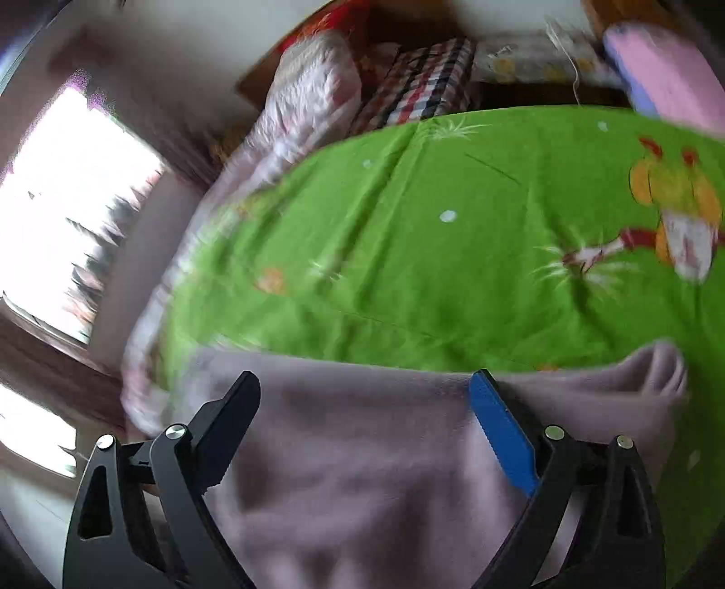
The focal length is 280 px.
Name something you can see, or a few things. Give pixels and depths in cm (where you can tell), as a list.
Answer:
- pants (363, 462): 11.7 cm
- bright window (77, 204)

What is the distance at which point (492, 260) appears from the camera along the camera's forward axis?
5.68 inches

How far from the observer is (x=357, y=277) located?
201 millimetres

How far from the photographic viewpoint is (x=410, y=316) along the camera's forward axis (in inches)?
6.44

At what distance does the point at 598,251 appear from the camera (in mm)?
106

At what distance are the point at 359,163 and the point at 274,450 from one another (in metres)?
0.271

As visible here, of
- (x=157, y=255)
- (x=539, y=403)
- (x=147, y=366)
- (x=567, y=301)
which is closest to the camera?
(x=539, y=403)

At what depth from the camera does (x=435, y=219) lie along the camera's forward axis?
0.592ft

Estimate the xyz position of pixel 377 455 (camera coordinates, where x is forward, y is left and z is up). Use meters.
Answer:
(0.116, -0.007, -0.072)

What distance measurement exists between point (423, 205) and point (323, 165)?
193mm

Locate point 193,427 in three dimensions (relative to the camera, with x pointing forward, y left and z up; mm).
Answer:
(68, 52, -39)

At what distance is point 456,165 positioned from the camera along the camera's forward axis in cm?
19.0

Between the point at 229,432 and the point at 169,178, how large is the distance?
2.496 meters

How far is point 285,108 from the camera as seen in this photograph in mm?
1017

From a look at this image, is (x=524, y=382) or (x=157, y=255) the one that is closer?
(x=524, y=382)

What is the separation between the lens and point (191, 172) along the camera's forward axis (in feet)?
5.700

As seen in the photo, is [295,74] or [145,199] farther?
[145,199]

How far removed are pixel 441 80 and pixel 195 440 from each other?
0.993 meters
